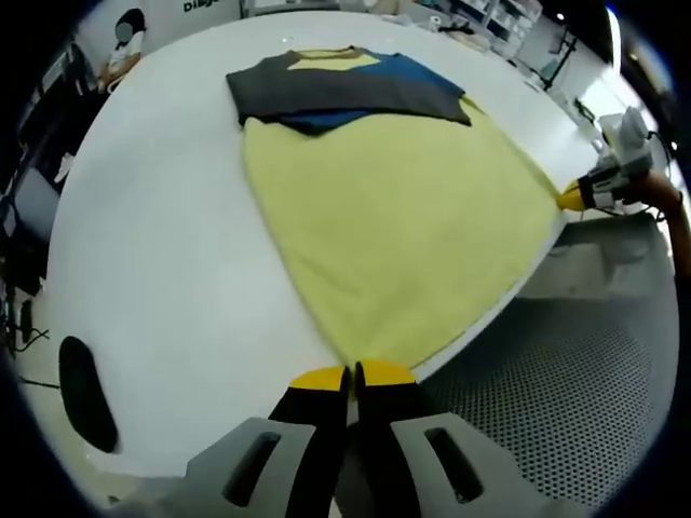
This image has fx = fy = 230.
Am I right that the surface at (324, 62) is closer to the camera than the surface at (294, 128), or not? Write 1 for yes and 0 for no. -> 0
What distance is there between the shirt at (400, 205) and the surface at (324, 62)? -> ~0.274 metres
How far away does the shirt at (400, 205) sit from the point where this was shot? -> ~0.166 metres
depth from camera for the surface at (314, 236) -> ~0.146 metres
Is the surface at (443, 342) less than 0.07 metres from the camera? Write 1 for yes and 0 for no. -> 0
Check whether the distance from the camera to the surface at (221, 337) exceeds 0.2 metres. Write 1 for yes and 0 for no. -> 0
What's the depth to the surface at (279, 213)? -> ~0.148 metres
